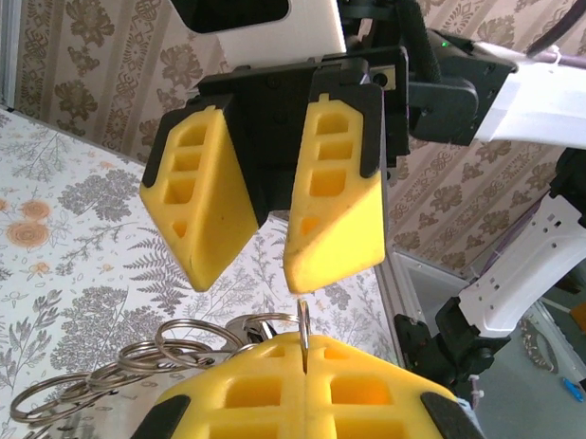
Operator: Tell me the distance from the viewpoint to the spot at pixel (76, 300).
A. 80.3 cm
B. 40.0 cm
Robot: B
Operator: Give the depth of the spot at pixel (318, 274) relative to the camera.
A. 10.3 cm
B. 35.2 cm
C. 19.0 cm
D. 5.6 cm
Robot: A
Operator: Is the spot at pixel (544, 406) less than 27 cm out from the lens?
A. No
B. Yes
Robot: A
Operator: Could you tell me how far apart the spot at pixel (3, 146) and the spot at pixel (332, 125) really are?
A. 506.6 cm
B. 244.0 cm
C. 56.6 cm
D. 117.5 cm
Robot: C
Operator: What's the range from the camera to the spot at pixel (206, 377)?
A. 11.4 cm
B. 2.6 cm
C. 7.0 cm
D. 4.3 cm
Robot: C
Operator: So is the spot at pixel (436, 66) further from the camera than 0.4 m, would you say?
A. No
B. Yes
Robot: A
